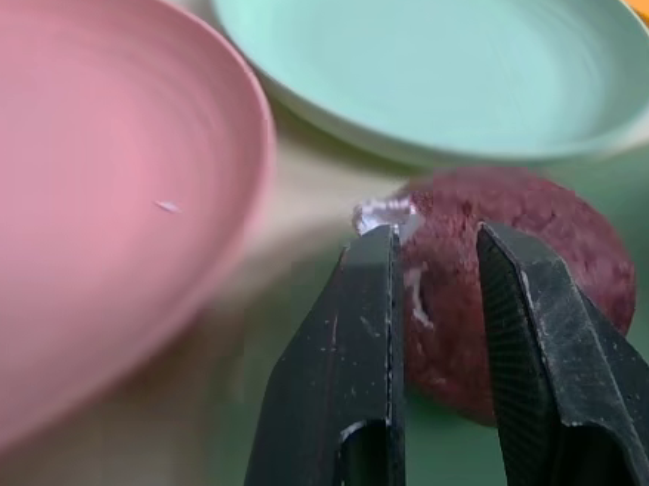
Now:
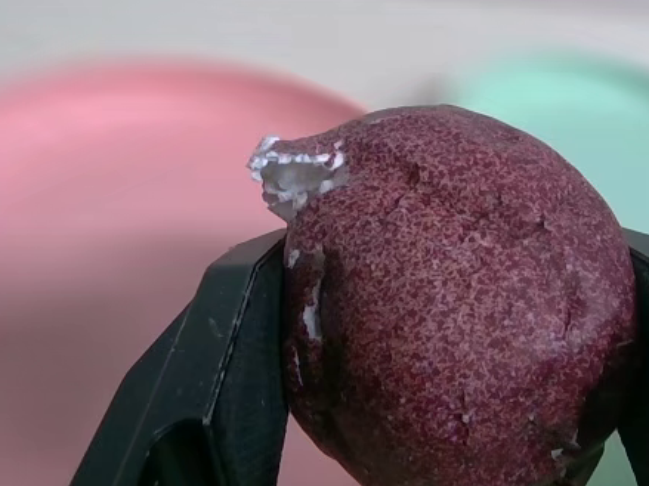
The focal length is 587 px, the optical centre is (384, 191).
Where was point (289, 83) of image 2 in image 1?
out of view
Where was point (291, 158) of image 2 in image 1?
moved
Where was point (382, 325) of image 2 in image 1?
moved
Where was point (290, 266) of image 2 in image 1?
on the gripper
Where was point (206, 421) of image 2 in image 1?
on the gripper
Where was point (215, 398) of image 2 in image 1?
on the gripper
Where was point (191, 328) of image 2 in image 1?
on the gripper
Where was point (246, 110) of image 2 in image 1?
out of view
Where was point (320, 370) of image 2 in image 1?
on the gripper
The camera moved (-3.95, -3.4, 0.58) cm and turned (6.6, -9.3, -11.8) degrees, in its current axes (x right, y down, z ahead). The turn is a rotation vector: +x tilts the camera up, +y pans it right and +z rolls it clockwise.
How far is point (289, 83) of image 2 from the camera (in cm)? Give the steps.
Same point in image 1: out of view, so can't triangulate
Depth: about 23.4 cm
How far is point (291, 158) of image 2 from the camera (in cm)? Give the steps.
Same point in image 1: it moved, so can't triangulate
Depth: about 8.3 cm
